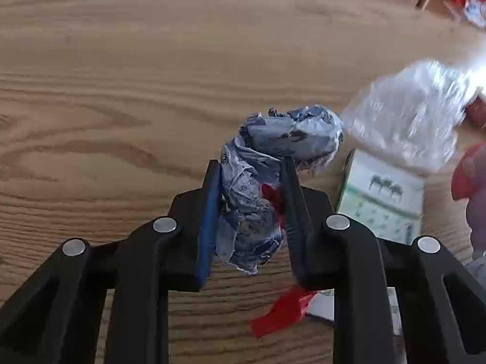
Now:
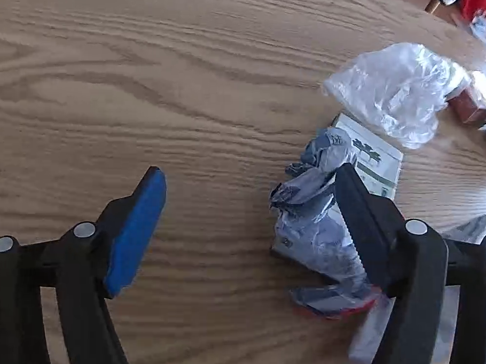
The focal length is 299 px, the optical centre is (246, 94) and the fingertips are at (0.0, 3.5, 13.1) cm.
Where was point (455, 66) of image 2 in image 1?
[468, 74]
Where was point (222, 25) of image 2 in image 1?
[215, 66]
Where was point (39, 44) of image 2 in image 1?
[21, 113]
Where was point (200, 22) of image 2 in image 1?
[191, 66]
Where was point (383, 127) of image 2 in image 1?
[403, 157]
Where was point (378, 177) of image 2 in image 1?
[401, 211]
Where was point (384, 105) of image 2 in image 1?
[402, 133]
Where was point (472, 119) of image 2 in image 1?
out of view
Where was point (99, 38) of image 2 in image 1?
[83, 99]
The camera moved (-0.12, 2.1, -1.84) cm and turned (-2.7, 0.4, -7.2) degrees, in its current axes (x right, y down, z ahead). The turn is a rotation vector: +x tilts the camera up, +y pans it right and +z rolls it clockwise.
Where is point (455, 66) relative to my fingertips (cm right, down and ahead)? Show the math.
Match in image 1: (468, 74)
Lens distortion: too large to triangulate
Depth by eye ≈ 20.3 cm
Right of the camera ≈ 17.3 cm
Down from the camera ≈ -2.3 cm
From the fingertips = (right, down, depth) − fingertips = (17.3, -2.3, 20.3) − (0.0, 3.5, 13.1) = (17.3, -5.8, 7.2) cm
Between the fingers? no
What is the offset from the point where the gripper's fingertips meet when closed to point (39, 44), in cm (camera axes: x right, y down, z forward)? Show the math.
Match in image 1: (21, 113)
Lens distortion: too large to triangulate
Depth by eye ≈ 16.6 cm
Right of the camera ≈ -14.1 cm
Down from the camera ≈ -3.4 cm
From the fingertips = (right, down, depth) − fingertips = (-14.1, -3.4, 16.6) − (0.0, 3.5, 13.1) = (-14.1, -6.9, 3.5) cm
Between the fingers? no
